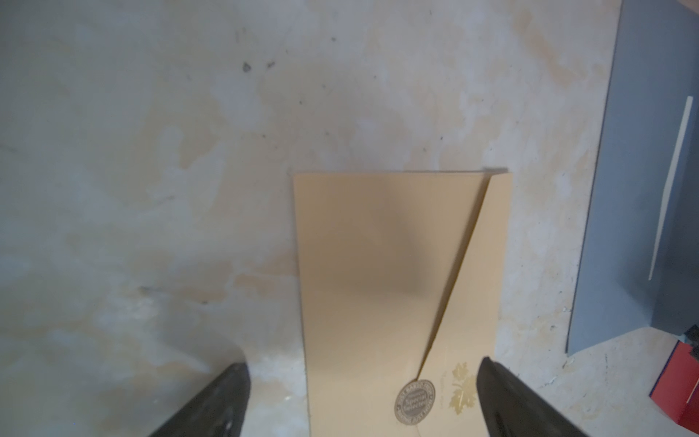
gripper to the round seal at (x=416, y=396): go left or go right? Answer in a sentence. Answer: Relative to the end effector, the round seal at (x=416, y=396) falls on the right.
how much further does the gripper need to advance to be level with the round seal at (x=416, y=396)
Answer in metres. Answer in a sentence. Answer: Projected onto the approach axis, the distance from the fingertips to the round seal at (x=416, y=396) comes to 0.016 metres.
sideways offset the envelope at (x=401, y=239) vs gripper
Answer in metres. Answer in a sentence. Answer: To be in line with the envelope at (x=401, y=239), the fingertips should slide 0.020 metres to the right.
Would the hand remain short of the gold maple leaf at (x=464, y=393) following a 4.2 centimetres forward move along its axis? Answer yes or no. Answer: No
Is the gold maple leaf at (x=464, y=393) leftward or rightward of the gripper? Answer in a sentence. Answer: Relative to my fingers, the gold maple leaf at (x=464, y=393) is on my right.
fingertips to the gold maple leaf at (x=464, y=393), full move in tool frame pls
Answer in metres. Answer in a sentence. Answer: The TCP reaches the gold maple leaf at (x=464, y=393) after a tool-frame translation of 0.062 metres to the right, 0.055 metres down and 0.025 metres forward.
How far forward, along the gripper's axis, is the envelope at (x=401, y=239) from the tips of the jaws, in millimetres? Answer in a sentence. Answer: Ignoring sideways offset, the envelope at (x=401, y=239) is ahead of the fingertips along the gripper's pointing direction by 34 millimetres.
